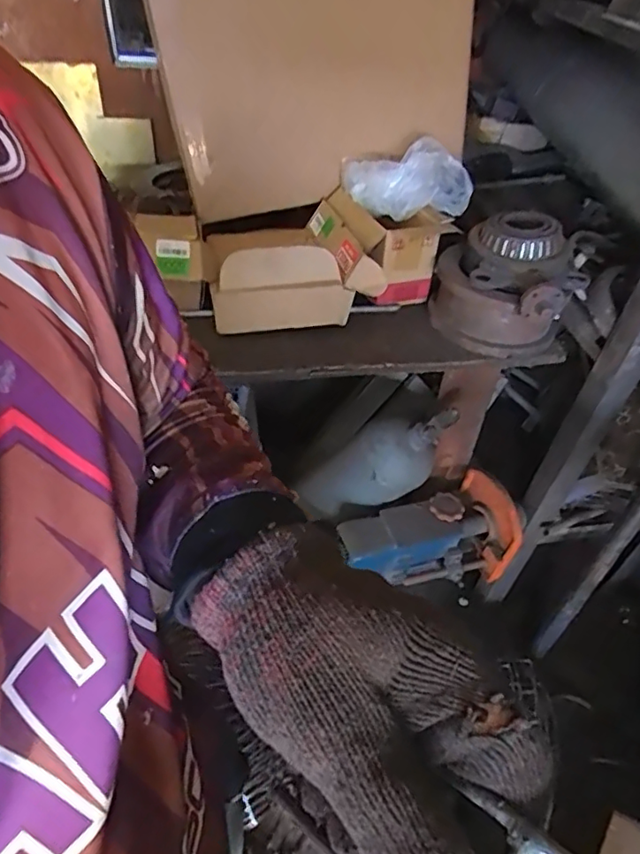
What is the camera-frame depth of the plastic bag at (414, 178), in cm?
99.1
